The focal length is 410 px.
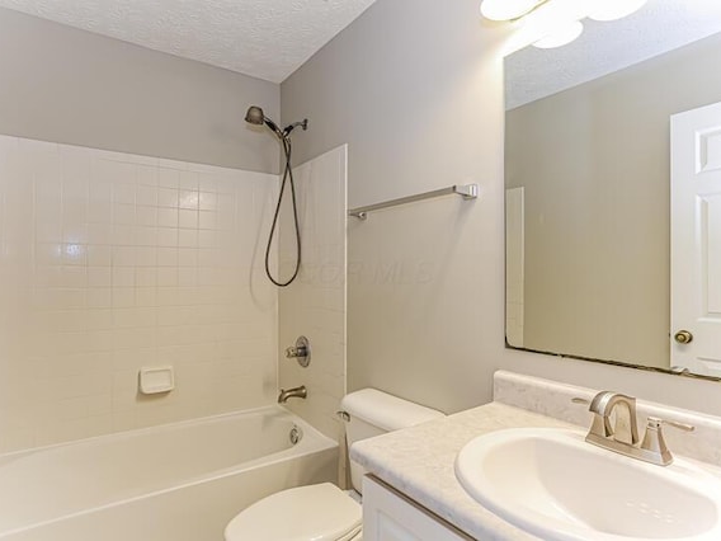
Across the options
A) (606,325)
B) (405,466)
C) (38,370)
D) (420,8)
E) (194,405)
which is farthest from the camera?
(194,405)

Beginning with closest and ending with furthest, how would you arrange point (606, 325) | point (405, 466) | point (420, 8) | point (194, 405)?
point (405, 466) < point (606, 325) < point (420, 8) < point (194, 405)

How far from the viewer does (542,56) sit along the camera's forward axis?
1155 mm

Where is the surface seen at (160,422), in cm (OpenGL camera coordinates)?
(-104, -79, -211)

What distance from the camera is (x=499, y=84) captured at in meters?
1.23

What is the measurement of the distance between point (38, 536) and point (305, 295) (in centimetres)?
137

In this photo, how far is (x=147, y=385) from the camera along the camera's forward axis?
205cm

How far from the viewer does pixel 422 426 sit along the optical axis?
102 cm

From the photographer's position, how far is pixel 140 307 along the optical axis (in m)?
2.06

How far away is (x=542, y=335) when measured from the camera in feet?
3.73

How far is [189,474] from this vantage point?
2.07 m

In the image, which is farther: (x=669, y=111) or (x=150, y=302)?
(x=150, y=302)

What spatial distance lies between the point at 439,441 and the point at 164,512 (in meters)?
1.14

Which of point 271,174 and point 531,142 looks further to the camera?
point 271,174

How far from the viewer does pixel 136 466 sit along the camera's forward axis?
77.2 inches

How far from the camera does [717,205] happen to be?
84 cm

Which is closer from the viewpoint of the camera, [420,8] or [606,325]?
[606,325]

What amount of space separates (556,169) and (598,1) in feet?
1.35

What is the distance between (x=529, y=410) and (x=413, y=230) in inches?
28.0

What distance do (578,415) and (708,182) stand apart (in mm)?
591

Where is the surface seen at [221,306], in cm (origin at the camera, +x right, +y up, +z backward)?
(-79, -20, -230)

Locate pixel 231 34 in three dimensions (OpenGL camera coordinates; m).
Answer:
(-0.61, 1.12, -1.94)

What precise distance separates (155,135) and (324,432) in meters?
1.74
